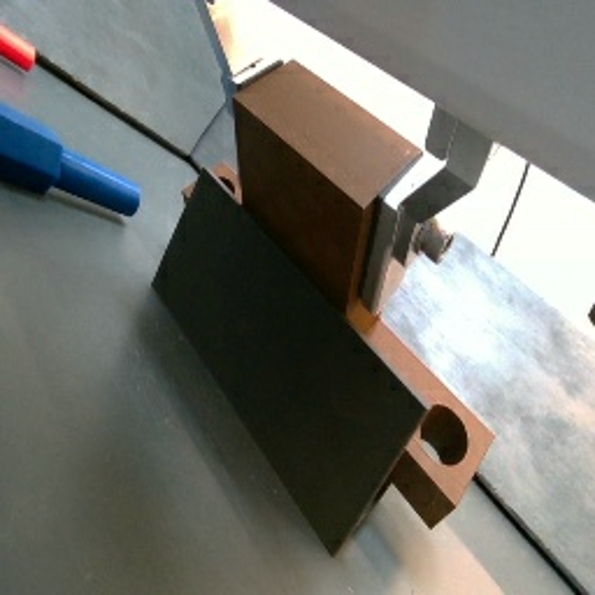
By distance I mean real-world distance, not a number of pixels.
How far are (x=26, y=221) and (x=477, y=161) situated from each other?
0.16 m

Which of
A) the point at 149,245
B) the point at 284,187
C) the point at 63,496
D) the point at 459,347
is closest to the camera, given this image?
the point at 63,496

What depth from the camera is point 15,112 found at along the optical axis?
14.8 centimetres

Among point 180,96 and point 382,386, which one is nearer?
point 382,386

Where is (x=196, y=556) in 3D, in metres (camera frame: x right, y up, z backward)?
(-0.022, -0.046, -0.086)

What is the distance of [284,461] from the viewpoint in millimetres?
131

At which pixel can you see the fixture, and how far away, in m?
(270, 375), 0.137 m

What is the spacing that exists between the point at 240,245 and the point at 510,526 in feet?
0.90

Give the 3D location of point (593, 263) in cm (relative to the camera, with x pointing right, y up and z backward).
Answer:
(48.8, 4.4, -58.0)

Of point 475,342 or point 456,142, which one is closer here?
point 456,142

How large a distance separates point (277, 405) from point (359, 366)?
0.03 metres

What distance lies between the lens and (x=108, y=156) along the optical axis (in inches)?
10.83

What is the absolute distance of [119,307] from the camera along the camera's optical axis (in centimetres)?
14.0

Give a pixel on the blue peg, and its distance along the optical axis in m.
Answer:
(61,166), 0.164 m

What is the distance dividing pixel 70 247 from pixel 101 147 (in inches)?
6.28

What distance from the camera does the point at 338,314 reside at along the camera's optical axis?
12.6 centimetres

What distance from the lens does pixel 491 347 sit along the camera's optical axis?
365 millimetres

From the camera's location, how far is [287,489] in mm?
129

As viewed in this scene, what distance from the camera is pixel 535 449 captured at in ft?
1.03
